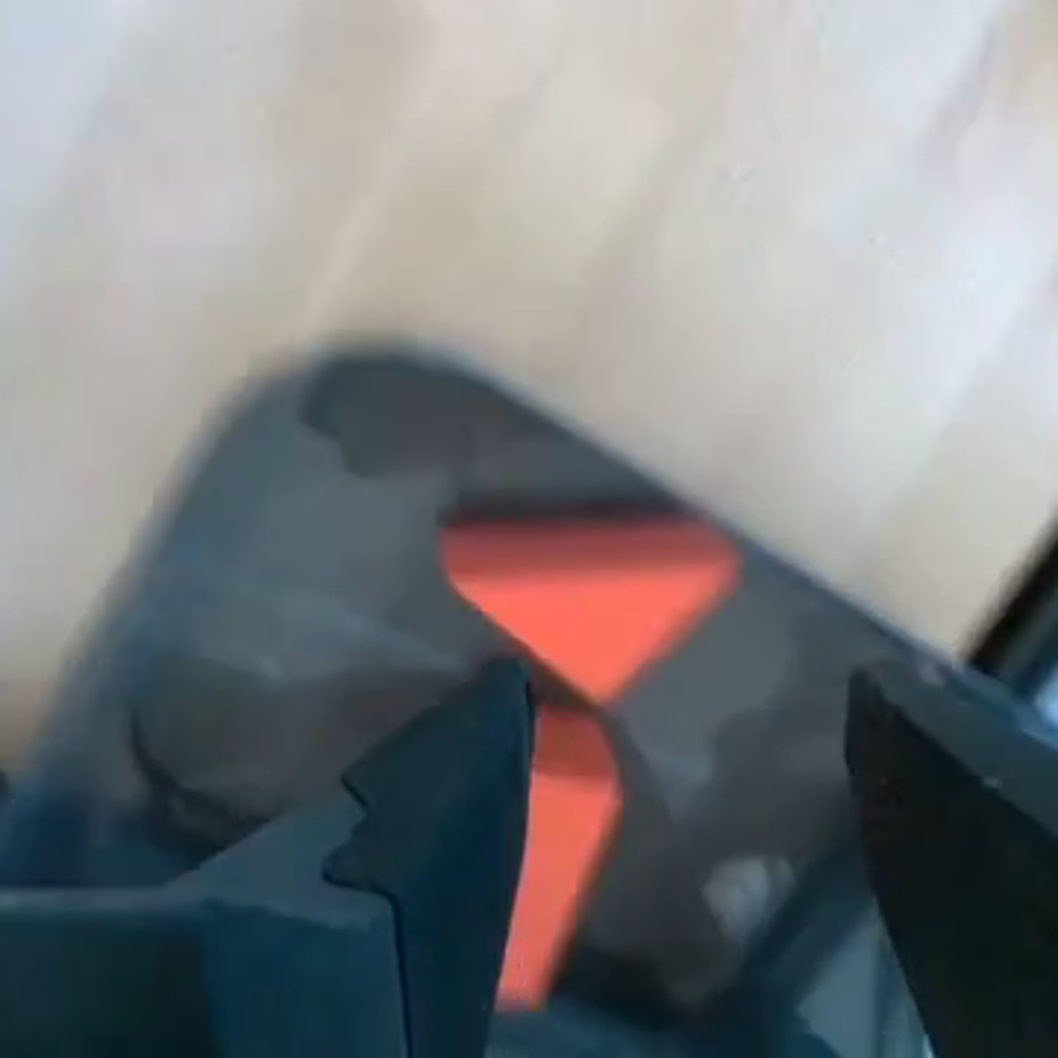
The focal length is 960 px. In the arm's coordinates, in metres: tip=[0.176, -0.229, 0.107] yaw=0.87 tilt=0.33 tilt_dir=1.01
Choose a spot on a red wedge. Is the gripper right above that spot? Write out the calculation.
Red wedge: pixel (592, 589)
Spot straight below the gripper: (464, 475)
Error right in the image ≈ 0.018 m
Error up in the image ≈ -0.016 m
Image right, in the arm's axes = (cos(yaw), sin(yaw)) = (cos(0.87), sin(0.87)) = (0.645, 0.764)
Image up, in the arm's axes = (-sin(yaw), cos(yaw)) = (-0.764, 0.645)
Move = error right × image right + error up × image up = 0.018 × (0.645, 0.764) + (-0.016) × (-0.764, 0.645) = (0.024, 0.003) m
Target = tip + move = (0.176, -0.229) + (0.024, 0.003) = (0.200, -0.226) m
Distance to move = √(0.024² + 0.003²) = 0.024 m
Lined up (within 0.02 m)? 0.024 ≥ 0.02, so no
